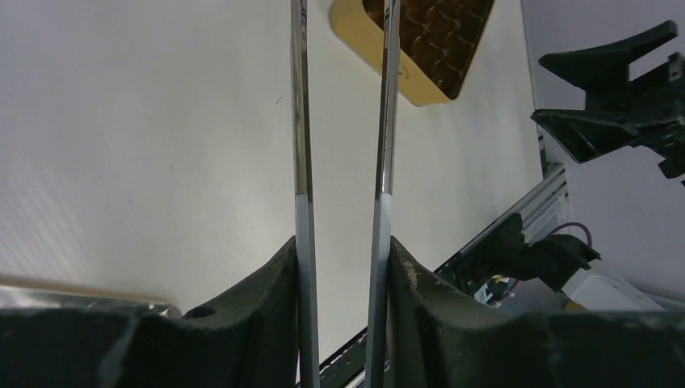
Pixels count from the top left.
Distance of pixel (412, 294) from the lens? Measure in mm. Maybe 83 mm.
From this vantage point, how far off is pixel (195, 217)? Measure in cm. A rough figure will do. It's roughly 32 cm from the lens.
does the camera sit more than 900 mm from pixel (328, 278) No.
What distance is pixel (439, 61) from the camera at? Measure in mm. I'd say 427 mm.
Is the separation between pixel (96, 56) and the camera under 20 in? Yes.
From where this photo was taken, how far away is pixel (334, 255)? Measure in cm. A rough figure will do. 42 cm from the camera.
